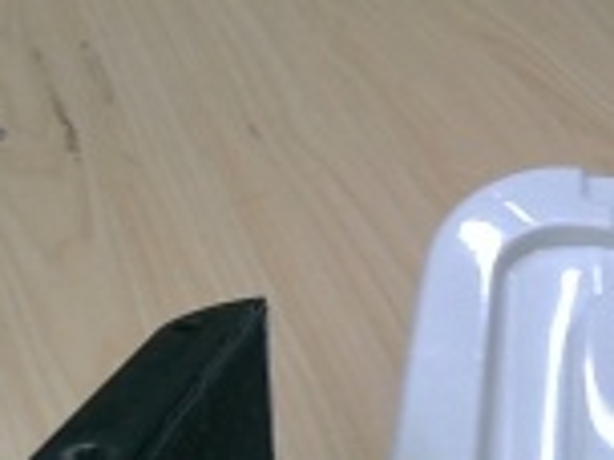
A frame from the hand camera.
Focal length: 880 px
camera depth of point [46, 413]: 347 mm
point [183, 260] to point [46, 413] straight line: 85 mm
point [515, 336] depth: 189 mm
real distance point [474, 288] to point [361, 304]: 175 mm
